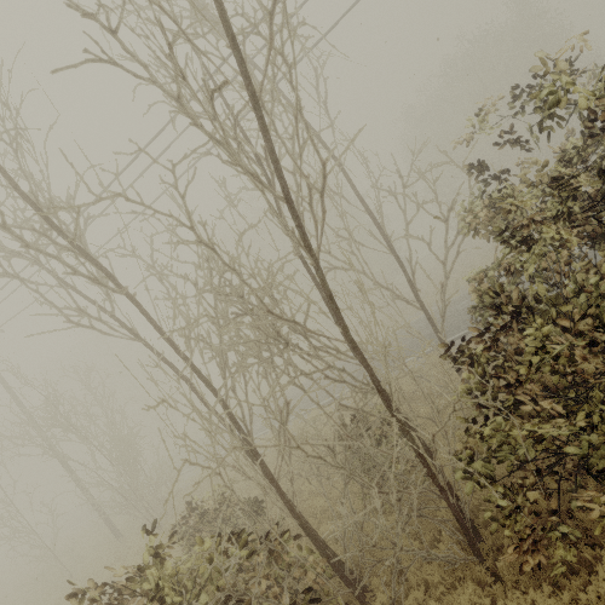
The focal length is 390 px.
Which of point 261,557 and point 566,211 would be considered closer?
point 566,211

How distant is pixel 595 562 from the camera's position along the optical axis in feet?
15.6

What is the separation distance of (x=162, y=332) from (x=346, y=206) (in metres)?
34.0

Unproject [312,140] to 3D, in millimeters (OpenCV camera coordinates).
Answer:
(129, -1735, 4273)

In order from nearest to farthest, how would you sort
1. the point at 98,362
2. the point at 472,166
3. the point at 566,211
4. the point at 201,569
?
1. the point at 566,211
2. the point at 201,569
3. the point at 472,166
4. the point at 98,362

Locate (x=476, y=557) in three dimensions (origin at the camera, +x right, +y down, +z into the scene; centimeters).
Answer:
(266, 390, 557)

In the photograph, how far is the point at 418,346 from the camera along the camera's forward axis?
17.8 m

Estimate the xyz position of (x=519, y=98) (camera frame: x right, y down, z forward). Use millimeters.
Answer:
(3332, -3098, 5839)

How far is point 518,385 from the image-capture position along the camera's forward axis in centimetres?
433

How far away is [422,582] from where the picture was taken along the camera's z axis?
6060 mm

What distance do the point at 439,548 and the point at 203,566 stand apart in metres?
3.95

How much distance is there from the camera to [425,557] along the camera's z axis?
5.35 meters

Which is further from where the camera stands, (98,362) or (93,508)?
(98,362)

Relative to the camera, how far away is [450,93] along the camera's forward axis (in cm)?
3324

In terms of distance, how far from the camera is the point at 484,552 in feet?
18.5

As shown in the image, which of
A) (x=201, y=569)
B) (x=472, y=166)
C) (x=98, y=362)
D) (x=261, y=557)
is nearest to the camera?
(x=201, y=569)

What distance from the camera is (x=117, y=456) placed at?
55.7 ft

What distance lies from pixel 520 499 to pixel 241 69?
537 cm

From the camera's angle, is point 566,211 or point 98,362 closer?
point 566,211
